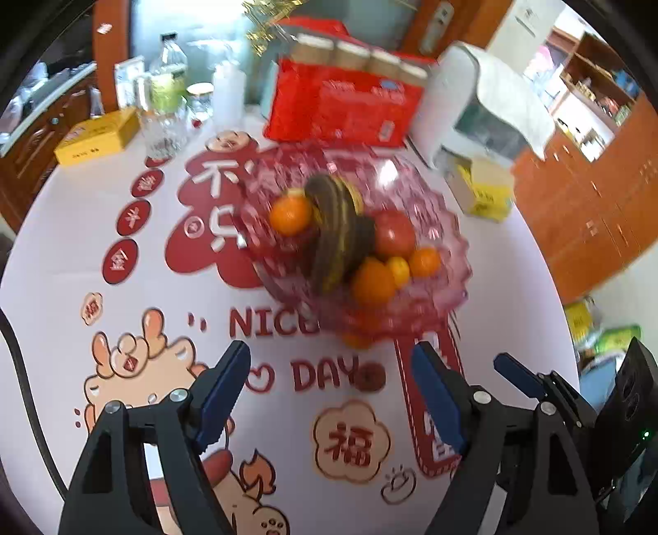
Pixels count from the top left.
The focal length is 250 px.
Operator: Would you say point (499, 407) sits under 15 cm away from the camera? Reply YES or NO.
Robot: YES
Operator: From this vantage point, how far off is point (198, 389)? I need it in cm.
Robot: approx. 8 cm
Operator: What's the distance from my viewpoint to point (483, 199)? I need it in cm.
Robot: approx. 40 cm
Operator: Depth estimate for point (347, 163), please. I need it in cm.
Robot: approx. 33 cm
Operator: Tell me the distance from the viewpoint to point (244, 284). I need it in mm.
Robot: approx. 261 mm
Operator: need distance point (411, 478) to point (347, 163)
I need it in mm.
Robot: approx. 406 mm
